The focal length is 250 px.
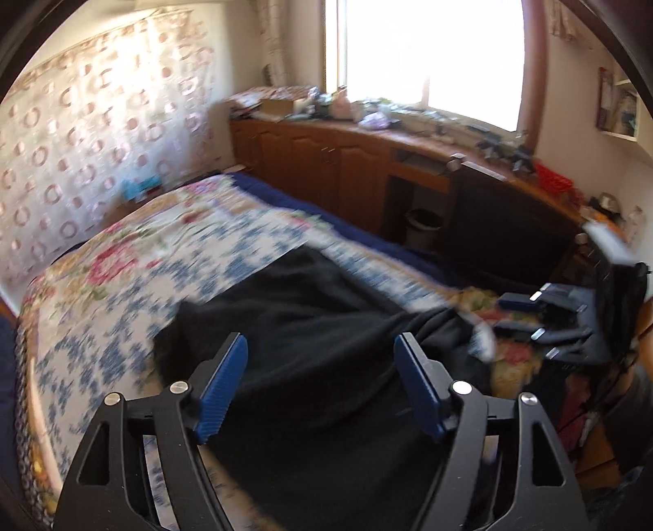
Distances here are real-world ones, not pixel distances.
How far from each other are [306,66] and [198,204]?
1.358 m

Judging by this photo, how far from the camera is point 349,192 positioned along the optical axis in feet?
4.482

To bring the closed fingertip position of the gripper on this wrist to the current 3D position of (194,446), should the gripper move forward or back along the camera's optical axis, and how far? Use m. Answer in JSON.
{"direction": "back", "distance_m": 0.079}

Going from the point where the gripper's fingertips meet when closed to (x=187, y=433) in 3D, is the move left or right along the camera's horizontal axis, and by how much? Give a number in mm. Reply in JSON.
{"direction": "left", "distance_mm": 37}

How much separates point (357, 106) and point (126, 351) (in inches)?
63.26

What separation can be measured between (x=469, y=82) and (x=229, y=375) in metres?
1.644

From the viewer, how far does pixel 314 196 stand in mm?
1562

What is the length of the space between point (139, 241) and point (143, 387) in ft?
2.929

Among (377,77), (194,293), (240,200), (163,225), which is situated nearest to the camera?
(194,293)

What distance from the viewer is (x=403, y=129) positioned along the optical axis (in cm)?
121.8

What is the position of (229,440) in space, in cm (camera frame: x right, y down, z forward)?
(-8.0, 14.4, 17.5)

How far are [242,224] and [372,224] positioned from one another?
1072mm

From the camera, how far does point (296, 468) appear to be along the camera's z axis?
0.515 feet

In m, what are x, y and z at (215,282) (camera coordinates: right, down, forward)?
(-0.143, 0.009, 0.322)

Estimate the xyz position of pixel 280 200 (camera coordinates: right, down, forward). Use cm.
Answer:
(-17.4, -32.1, 105.1)

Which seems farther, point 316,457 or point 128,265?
point 128,265

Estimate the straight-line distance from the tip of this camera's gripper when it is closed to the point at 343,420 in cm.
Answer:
9.8

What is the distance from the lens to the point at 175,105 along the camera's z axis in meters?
1.293

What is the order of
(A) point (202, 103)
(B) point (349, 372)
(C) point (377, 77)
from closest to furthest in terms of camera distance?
(B) point (349, 372) → (C) point (377, 77) → (A) point (202, 103)

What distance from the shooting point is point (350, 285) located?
0.305 meters

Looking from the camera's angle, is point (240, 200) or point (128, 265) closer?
point (128, 265)

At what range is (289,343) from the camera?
0.740ft

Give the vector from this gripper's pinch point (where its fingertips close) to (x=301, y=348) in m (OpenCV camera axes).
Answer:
(-0.017, 0.031, 0.090)

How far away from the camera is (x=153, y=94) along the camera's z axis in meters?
1.117

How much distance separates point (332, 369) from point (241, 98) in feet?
6.460

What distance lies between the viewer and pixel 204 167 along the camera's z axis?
1729 millimetres

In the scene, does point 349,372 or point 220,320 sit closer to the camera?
point 349,372
